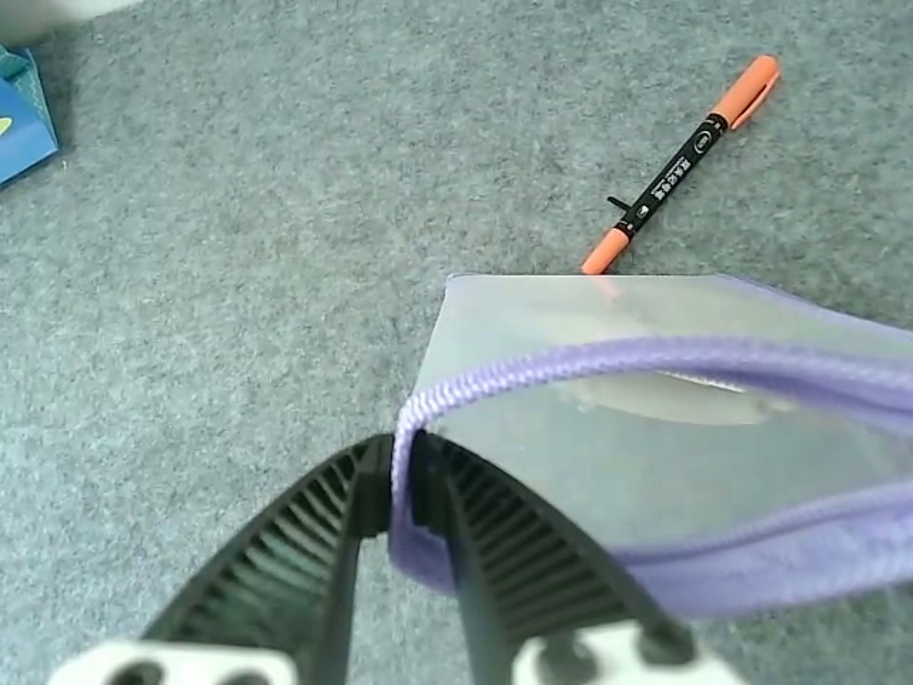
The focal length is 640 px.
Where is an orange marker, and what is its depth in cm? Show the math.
Location: (752, 86)
Edge pixels: (599, 242), (773, 57)
Size in the image = √((773 - 599)² + (242 - 57)²) = 254 px
True size ≈ 10.2 cm
Distance from the camera = focal length × true size / size in the image = 640 × 10.2 / 254 = 25.7 cm
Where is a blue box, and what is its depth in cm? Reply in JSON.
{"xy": [26, 129], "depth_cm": 29.1}
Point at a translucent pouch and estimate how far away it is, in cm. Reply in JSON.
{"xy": [715, 421], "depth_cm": 23.5}
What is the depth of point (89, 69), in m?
0.298
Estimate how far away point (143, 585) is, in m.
0.277
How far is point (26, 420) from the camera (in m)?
0.287
